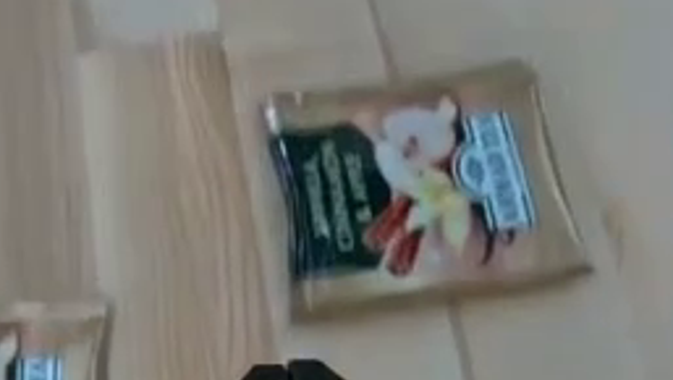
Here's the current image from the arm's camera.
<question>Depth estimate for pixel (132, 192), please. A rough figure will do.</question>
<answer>Approx. 23 cm.</answer>
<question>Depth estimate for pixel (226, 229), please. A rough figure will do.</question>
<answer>Approx. 23 cm.</answer>
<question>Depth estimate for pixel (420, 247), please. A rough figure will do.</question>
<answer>Approx. 22 cm.</answer>
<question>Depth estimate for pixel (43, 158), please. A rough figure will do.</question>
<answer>Approx. 24 cm.</answer>
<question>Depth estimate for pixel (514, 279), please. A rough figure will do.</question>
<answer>Approx. 22 cm.</answer>
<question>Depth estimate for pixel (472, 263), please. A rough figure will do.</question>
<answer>Approx. 22 cm.</answer>
